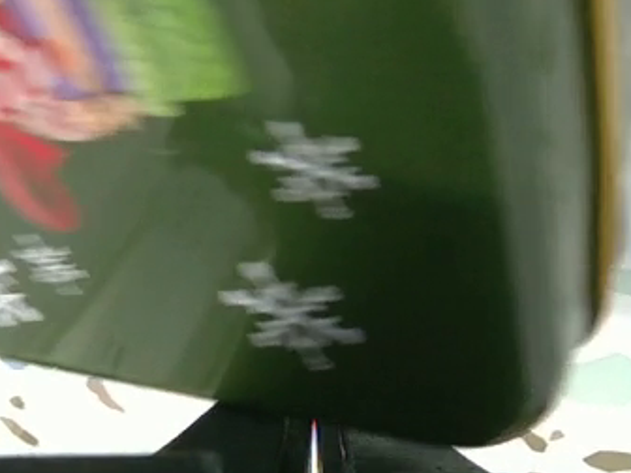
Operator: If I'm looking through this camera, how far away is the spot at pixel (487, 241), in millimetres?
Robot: 61 mm
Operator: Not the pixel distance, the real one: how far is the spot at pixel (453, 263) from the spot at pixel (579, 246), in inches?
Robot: 0.5 in
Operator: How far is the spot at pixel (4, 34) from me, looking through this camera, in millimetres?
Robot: 65 mm
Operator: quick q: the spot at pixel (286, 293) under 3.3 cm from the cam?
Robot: No
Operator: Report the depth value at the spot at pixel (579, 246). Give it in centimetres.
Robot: 6.8 cm
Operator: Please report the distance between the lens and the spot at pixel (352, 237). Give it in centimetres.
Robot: 6.4 cm
